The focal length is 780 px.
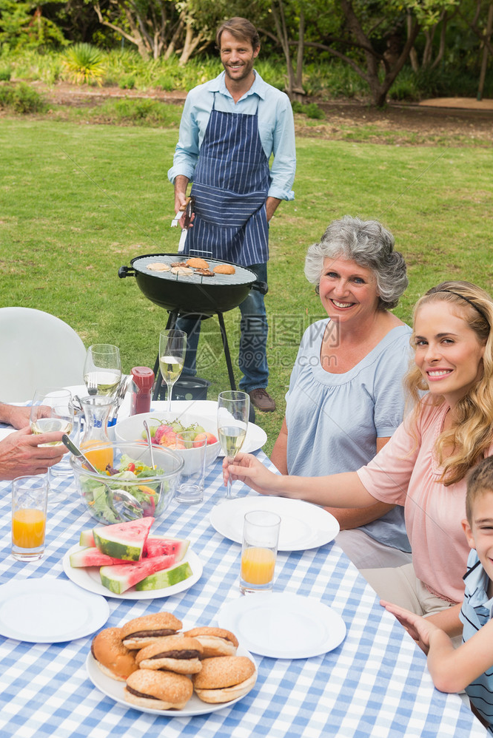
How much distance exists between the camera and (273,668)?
1.50 m

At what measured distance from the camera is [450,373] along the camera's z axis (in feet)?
7.24

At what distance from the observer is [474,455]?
83.8 inches

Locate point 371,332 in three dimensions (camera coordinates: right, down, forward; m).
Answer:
(0.47, -0.14, 2.90)

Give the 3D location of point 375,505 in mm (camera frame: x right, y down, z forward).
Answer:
(425, 448, 2567)

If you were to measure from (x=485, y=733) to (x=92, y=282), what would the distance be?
618 cm

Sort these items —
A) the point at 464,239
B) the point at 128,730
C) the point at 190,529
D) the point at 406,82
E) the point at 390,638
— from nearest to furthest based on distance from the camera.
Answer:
the point at 128,730
the point at 390,638
the point at 190,529
the point at 464,239
the point at 406,82

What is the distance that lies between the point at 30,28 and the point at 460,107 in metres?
9.89

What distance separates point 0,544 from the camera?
1.85 meters

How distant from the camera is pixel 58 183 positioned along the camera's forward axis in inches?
381

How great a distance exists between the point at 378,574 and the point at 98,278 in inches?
210

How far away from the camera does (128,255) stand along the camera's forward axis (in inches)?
310

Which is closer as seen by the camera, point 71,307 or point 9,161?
point 71,307

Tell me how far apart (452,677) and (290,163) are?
13.4ft

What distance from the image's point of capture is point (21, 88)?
12.1 m

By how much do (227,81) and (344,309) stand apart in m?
2.68

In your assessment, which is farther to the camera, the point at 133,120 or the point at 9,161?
the point at 133,120

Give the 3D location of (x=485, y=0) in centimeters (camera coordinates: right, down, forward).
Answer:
(558, -863, 1781)

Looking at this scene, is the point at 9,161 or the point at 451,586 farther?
the point at 9,161

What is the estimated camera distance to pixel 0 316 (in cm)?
347

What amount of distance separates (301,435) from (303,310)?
387 centimetres

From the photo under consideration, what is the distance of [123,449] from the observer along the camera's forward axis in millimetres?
2120

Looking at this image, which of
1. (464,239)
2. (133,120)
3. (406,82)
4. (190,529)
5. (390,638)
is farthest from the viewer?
(406,82)
